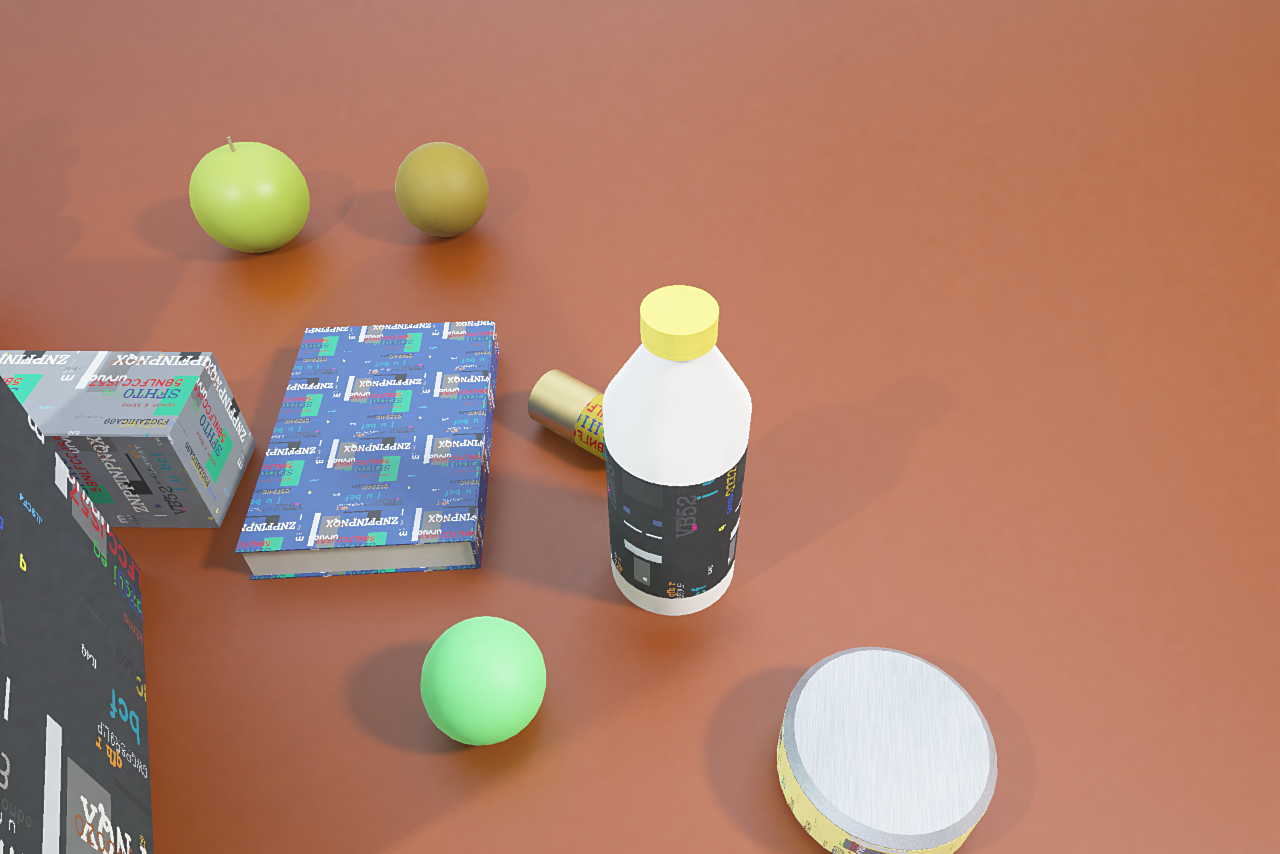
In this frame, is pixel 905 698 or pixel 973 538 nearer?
pixel 905 698

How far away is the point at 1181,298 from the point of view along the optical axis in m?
0.606

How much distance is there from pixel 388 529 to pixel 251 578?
3.04 inches

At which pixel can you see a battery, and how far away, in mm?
(569,410), 497 mm

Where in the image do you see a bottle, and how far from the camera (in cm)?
(675, 457), 35.5 cm

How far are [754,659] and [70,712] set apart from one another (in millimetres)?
280

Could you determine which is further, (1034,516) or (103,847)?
(1034,516)

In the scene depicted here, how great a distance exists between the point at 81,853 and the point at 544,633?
19.8cm

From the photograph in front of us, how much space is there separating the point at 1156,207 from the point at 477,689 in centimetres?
62.7

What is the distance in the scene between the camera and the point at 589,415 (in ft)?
1.613

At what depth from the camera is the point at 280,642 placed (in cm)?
43.1

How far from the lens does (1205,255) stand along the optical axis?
64.0cm

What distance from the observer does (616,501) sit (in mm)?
398

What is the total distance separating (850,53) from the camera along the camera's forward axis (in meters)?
0.876

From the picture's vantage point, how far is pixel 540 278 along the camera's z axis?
2.064 ft

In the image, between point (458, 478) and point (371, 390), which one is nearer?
point (458, 478)

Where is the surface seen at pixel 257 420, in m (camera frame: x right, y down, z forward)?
(-0.230, -0.004, 0.535)

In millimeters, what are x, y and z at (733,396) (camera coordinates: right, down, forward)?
(38, -12, 361)

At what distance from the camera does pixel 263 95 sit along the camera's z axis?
828 mm
